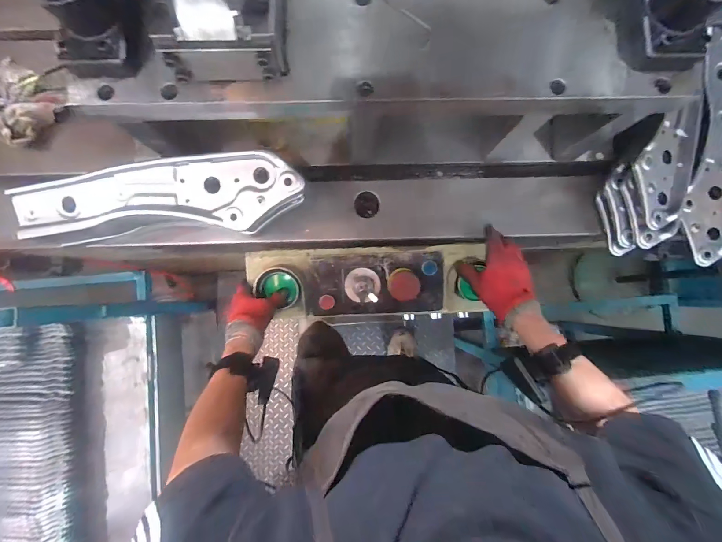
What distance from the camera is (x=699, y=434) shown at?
102.4 cm

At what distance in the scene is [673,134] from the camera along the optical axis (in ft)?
1.933

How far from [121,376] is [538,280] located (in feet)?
6.743

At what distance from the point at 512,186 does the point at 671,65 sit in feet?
0.982

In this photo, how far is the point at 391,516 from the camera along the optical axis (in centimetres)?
21.0

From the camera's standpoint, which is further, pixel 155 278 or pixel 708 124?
pixel 155 278

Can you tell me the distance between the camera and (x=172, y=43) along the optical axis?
0.350m

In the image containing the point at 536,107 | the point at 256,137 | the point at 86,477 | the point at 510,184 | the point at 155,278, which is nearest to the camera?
the point at 536,107

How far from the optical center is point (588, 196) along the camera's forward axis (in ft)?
2.208

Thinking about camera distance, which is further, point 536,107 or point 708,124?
point 708,124

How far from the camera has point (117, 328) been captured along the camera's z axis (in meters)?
1.038

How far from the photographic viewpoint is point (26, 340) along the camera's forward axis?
84.3 cm

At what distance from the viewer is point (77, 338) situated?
97.5cm

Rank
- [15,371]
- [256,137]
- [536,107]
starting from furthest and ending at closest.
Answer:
[15,371]
[256,137]
[536,107]

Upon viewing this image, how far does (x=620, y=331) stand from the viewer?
1375 millimetres

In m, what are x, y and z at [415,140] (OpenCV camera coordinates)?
(0.096, -0.231, 0.579)

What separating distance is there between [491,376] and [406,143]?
0.418m

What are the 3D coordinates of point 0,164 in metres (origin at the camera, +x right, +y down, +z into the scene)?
(-0.682, -0.202, 0.620)

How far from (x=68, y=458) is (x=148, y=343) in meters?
0.375

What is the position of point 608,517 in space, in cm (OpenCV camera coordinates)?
(15.4, 15.4, 20.4)

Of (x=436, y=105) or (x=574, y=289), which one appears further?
(x=574, y=289)

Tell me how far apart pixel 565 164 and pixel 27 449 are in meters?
1.509

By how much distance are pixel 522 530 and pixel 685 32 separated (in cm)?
55.5
